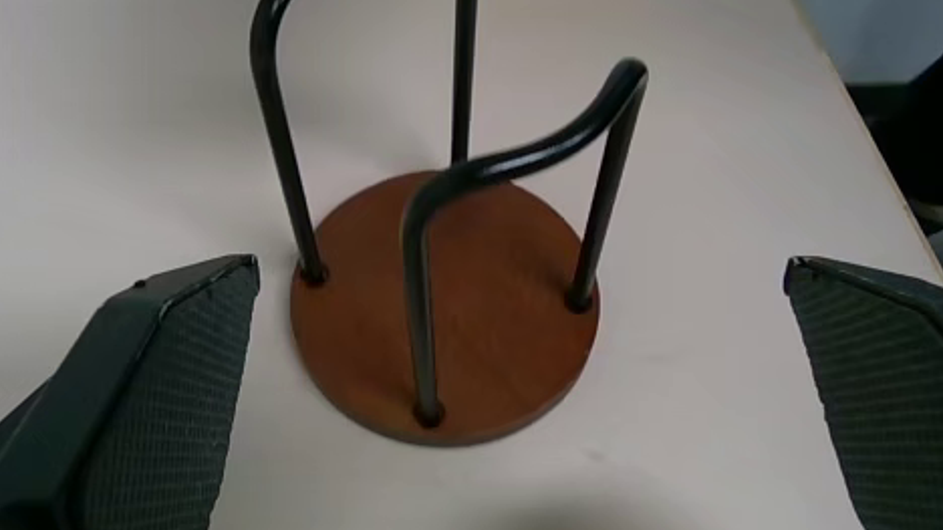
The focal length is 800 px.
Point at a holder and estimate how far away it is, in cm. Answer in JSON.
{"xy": [518, 319], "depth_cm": 26.3}
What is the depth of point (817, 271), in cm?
9.5
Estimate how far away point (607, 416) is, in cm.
25.2
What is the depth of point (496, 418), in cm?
24.3
